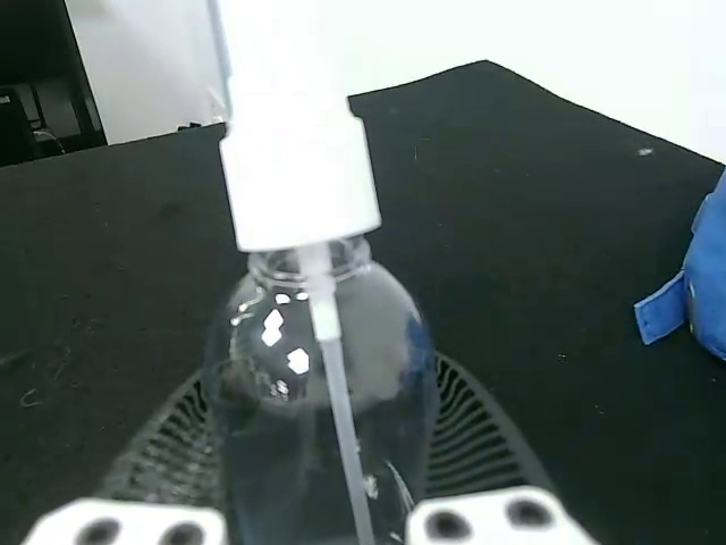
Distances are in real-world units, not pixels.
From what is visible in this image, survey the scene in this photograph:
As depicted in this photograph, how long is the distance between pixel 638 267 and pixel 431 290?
10.2 centimetres

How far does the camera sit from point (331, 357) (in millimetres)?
94

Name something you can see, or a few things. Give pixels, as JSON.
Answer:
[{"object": "clear bottle", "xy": [324, 375]}]

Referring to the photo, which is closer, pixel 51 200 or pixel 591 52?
pixel 51 200

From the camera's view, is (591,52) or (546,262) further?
(591,52)

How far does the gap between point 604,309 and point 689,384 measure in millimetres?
44

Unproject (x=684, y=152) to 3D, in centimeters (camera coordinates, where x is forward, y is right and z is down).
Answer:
(33.5, 21.2, -7.3)

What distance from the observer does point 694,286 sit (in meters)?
0.202

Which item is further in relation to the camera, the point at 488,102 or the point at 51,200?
the point at 488,102

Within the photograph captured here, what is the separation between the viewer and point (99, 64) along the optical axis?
1.373 meters

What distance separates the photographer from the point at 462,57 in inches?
21.30

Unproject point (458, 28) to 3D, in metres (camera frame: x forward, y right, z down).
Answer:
(0.533, 0.105, -0.244)

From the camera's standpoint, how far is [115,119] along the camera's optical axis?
4.839ft

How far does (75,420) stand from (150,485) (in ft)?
0.354

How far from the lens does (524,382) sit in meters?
0.192

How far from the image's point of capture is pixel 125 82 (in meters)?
1.406

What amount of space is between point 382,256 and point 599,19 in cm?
29.9

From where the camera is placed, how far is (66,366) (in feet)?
0.629
